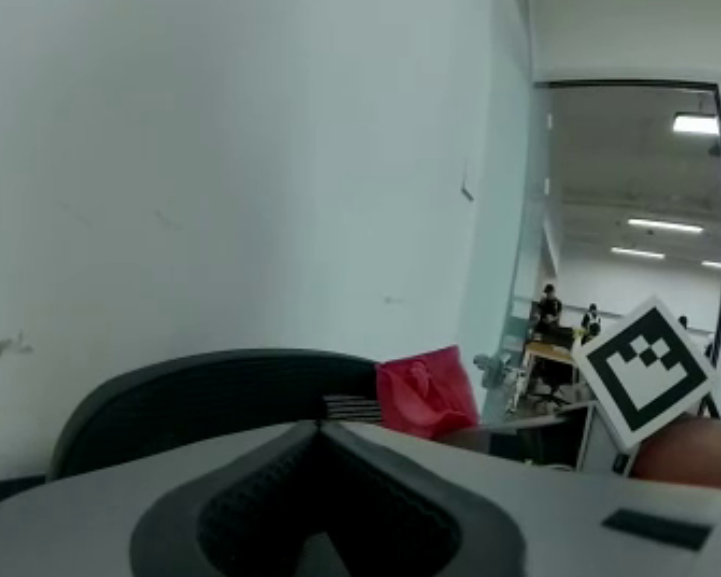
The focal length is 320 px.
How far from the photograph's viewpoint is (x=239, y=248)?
0.29 m

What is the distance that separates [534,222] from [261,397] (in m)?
1.51

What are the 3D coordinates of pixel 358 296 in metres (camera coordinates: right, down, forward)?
(-0.003, 0.011, 0.462)

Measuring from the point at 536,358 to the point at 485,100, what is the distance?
3.88 m

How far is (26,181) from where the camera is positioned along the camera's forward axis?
0.452 ft

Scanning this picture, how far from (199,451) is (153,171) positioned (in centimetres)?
21.9

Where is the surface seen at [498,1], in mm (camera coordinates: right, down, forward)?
(557, -1056, 931)

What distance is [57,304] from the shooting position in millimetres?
168

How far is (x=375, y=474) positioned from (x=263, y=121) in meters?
0.31

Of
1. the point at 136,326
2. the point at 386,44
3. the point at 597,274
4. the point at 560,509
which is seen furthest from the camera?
the point at 597,274

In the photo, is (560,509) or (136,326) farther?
(136,326)

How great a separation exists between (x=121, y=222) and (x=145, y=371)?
4.87 inches

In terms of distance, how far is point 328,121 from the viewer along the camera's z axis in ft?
1.16

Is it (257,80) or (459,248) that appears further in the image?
(459,248)

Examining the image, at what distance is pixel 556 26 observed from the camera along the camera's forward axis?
1397 mm

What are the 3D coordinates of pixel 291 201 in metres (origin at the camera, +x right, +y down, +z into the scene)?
(-0.072, -0.093, 0.331)

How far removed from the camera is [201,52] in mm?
215

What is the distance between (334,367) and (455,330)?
2.132ft

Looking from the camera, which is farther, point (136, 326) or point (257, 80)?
point (257, 80)

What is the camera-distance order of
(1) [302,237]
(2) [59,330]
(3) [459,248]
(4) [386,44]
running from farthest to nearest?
(3) [459,248] > (4) [386,44] > (1) [302,237] > (2) [59,330]

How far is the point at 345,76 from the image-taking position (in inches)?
14.31

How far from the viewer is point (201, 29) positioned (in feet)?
0.68

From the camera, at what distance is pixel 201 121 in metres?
0.23
